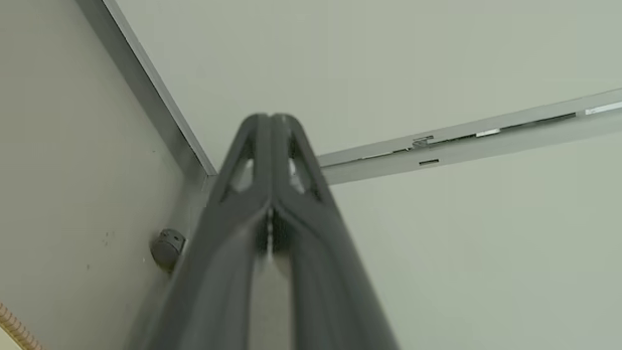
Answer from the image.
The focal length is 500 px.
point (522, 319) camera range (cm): 124.1
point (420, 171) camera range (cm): 95.5
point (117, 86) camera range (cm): 84.7
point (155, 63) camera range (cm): 82.4
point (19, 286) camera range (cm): 59.7
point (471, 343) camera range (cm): 132.1
